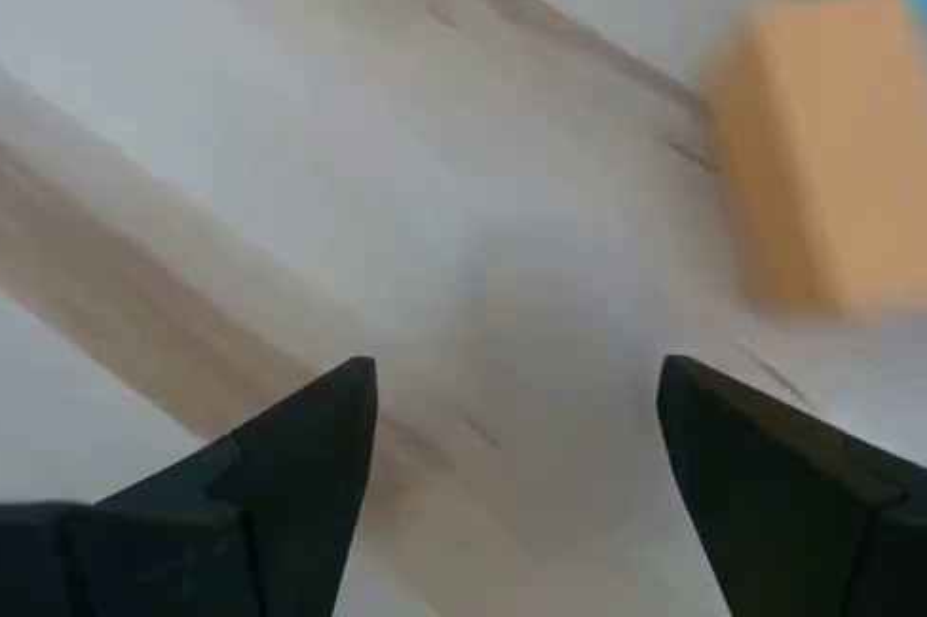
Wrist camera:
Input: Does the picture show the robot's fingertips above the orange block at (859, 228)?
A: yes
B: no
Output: B
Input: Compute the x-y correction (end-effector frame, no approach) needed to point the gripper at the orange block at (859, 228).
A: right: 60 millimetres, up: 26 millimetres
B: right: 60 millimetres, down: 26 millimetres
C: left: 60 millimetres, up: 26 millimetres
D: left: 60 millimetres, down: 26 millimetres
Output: A
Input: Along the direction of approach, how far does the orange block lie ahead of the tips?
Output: 9 millimetres
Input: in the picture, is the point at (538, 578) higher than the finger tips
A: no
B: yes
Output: A
